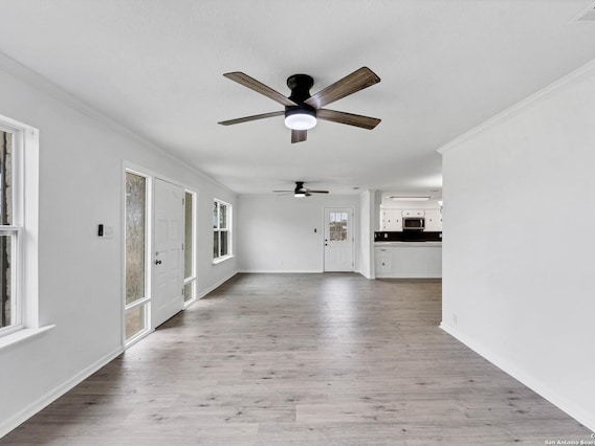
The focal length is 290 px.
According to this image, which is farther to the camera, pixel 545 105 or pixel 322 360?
pixel 322 360

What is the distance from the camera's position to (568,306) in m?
2.04

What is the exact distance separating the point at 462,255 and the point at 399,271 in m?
4.38

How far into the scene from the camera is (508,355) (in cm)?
262

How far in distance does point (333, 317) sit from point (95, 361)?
2880 millimetres

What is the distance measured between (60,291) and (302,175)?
4071 millimetres

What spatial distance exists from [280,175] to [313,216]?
3.21m

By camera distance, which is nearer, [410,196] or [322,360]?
[322,360]

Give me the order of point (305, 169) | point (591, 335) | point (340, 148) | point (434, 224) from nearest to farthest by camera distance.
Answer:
point (591, 335) → point (340, 148) → point (305, 169) → point (434, 224)

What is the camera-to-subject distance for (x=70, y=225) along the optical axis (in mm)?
2394

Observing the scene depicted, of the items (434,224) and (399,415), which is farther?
(434,224)

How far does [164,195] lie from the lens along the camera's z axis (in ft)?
13.1

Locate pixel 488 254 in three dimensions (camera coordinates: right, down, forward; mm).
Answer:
(1931, 323, 2901)

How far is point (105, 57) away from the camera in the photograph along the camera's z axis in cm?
178

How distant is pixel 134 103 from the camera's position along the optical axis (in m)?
2.42

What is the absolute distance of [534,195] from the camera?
2340mm

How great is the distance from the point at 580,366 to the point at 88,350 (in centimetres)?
384

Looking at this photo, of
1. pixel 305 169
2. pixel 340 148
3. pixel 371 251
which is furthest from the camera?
pixel 371 251

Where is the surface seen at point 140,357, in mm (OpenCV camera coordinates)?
(-1597, 1375, 2964)

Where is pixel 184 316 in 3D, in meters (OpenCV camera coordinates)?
(-1.69, 1.41, 4.35)

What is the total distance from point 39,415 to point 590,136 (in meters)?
4.20

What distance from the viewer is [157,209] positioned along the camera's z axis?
12.5 ft

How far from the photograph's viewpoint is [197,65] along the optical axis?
73.1 inches
